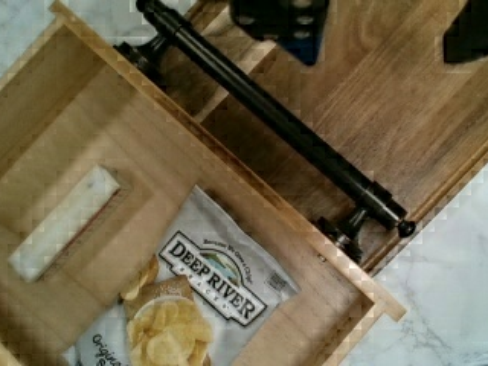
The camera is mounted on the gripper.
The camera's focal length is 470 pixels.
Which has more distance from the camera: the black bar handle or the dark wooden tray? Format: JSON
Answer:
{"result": "dark wooden tray"}
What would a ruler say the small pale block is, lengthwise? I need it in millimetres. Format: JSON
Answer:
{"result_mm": 114}
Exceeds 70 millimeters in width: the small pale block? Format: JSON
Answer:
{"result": false}
